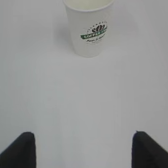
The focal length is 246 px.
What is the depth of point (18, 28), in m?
0.549
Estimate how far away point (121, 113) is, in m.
0.408
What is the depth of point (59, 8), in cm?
59.3
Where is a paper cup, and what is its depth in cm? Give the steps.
Location: (89, 17)
Edges: (67, 19), (110, 19)
Apparent span = 110 - 67 = 43 px
Real span ≈ 7.7 cm
Depth = focal length · real span / apparent span = 246 · 7.7 / 43 = 44.1 cm
